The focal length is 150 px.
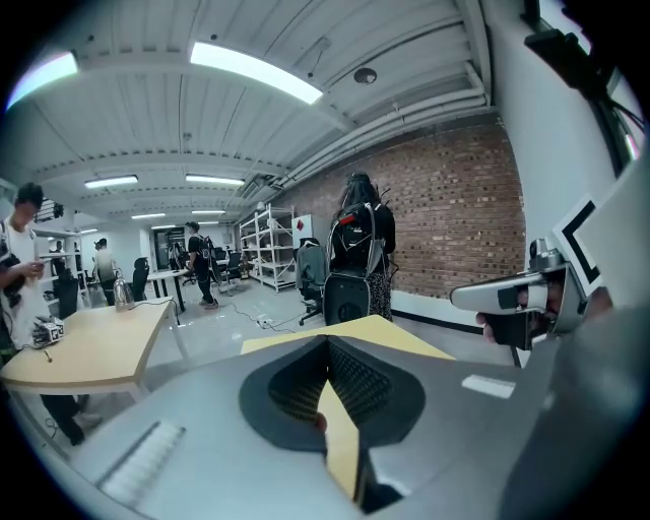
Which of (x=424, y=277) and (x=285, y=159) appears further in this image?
(x=285, y=159)

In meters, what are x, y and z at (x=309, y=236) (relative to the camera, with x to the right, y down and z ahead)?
(-0.238, -0.353, 2.326)

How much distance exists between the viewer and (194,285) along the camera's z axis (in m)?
3.971

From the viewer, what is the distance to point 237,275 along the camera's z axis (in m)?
3.364

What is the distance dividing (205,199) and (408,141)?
525.1cm

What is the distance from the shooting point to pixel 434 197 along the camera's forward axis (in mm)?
1526

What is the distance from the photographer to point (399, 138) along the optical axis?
1660 mm

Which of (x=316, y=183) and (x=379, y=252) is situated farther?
(x=316, y=183)

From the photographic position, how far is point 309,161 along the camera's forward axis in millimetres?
2398

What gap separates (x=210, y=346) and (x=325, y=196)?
9.628ft

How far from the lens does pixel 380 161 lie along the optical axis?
1.936 meters

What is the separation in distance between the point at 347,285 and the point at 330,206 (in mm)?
2135

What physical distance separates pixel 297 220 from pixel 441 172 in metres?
2.148

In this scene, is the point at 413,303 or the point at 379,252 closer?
the point at 379,252

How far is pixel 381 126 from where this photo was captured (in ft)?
4.966

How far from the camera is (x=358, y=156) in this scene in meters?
2.184

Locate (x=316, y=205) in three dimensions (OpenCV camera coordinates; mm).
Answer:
(-171, -1085, 3010)

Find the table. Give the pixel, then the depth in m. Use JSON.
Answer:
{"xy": [381, 330], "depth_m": 0.559}
